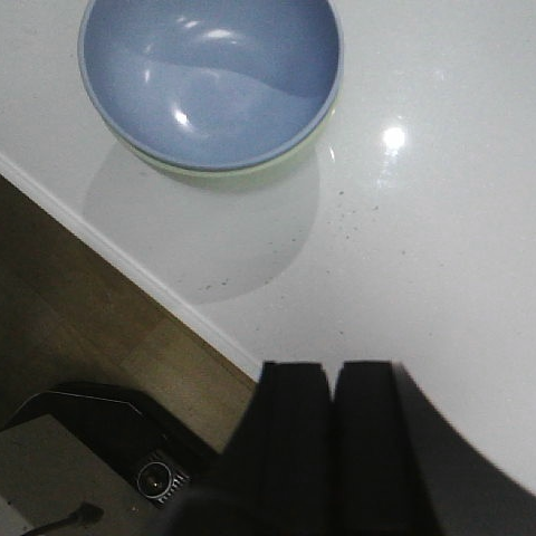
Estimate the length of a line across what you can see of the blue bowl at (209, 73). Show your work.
Actual size ≈ 12.5 cm
Edge pixels: (85, 87), (336, 87)
Apparent size = 336 - 85 = 251 px
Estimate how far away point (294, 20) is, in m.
0.322
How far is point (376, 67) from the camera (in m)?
0.373
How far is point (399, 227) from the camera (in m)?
0.332
